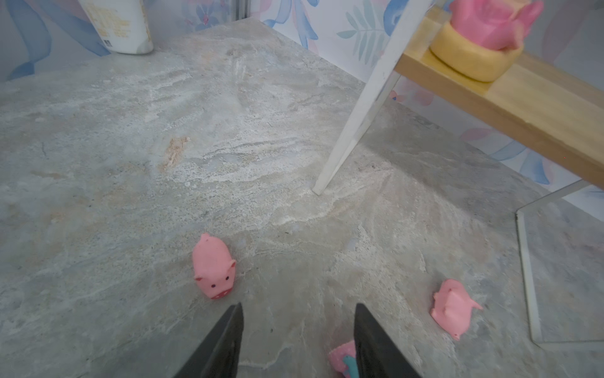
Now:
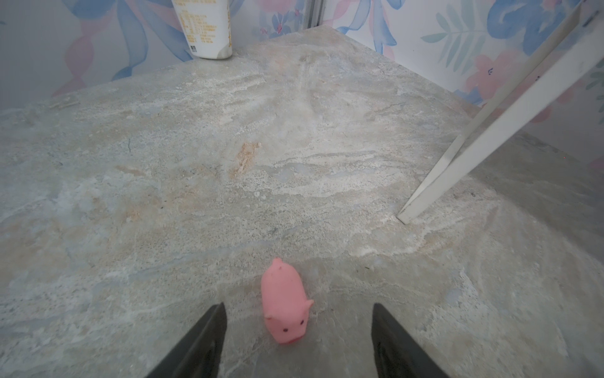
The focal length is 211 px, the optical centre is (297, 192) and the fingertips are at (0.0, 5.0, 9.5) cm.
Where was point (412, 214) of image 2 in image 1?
[321, 185]
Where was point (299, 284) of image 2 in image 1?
[225, 250]
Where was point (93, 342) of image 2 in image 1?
[32, 331]
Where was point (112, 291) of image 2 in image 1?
[45, 286]
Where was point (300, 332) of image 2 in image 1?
[227, 286]
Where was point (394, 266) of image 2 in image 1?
[308, 228]
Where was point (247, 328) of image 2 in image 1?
[184, 294]
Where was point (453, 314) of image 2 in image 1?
[351, 256]
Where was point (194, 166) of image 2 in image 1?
[121, 164]
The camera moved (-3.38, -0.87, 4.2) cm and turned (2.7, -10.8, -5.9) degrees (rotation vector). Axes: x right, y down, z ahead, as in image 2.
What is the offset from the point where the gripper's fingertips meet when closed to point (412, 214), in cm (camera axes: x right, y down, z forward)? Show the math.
In image 1: (321, 185)
Lens distortion: small
With the camera's turn undone = (321, 185) rotated by (-2.7, 10.8, 5.9) degrees = (363, 200)
Parallax in x = 363 - 412 = -49 px
Pixels from centre = 363 - 297 = 66 px
Depth = (focal length * move right - pixels from centre * move ahead) / parallax = (211 * (-3.38) - 66 * 4.2) / (-49) = (-713.18 - 277.2) / (-49) = -990.38 / (-49) = 20.2 cm
Right of the camera = (x - centre x) * depth / focal length = (412 - 297) * 20.2 / 211 = 11.0 cm
Down from the camera = (y - centre y) * depth / focal length = (214 - 192) * 20.2 / 211 = 2.1 cm
Offset = (right, down, depth) - fingertips = (11.0, 2.1, 20.2) - (0.0, 5.0, 9.5) = (11.0, -2.9, 10.7) cm
Between the fingers? no
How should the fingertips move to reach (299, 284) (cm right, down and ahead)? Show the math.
In image 1: (225, 250)
Lens distortion: small
With the camera's turn undone = (225, 250) rotated by (-2.7, 10.8, 5.9) degrees = (261, 252)
Parallax in x = 261 - 299 = -38 px
Pixels from centre = 261 - 297 = -36 px
Depth = (focal length * move right - pixels from centre * move ahead) / parallax = (211 * (-3.38) - (-36) * 4.2) / (-38) = (-713.18 - (-151.2)) / (-38) = -561.98 / (-38) = 14.8 cm
Right of the camera: about 0.2 cm
Down from the camera: about 6.1 cm
Offset = (right, down, depth) - fingertips = (0.2, 6.1, 14.8) - (0.0, 5.0, 9.5) = (0.2, 1.1, 5.3) cm
Between the fingers? no
